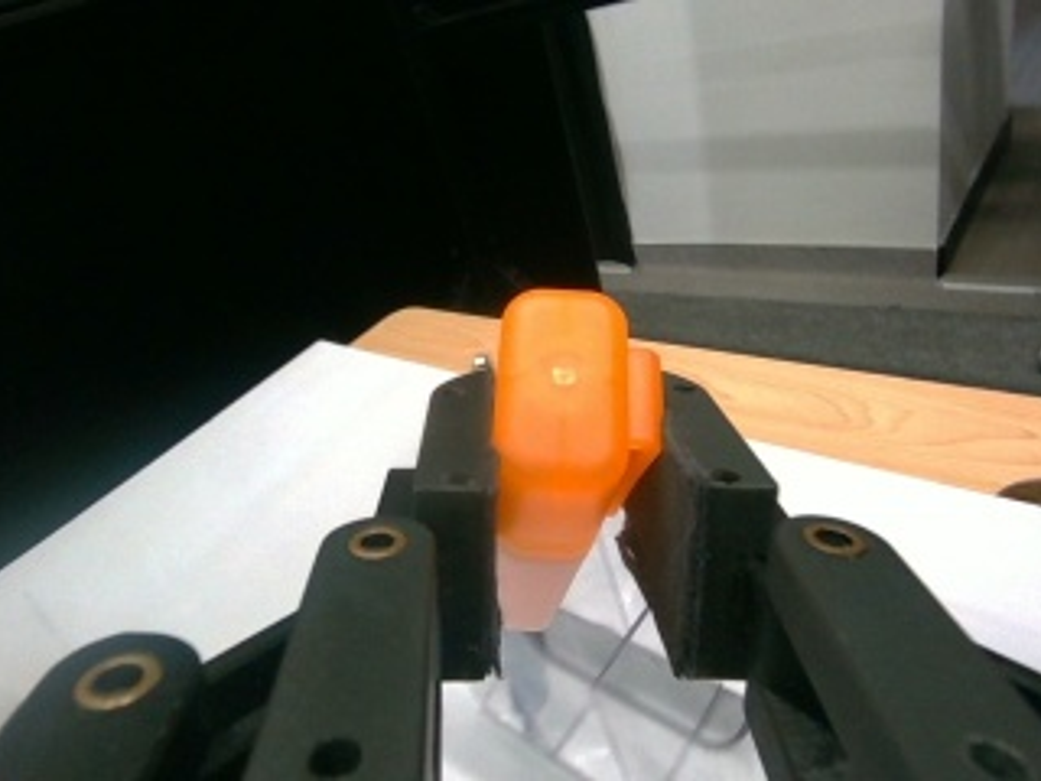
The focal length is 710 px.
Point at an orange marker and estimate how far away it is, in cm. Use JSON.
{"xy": [580, 385], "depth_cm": 8.4}
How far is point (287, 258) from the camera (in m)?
1.32
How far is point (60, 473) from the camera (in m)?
1.07
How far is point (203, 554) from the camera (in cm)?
44.1
